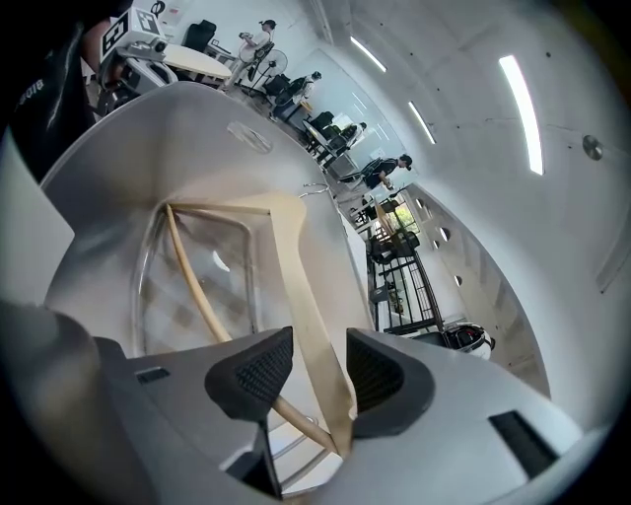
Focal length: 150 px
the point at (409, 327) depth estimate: 6.6 feet
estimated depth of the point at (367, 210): 13.2 feet
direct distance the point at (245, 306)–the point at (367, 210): 14.0 feet
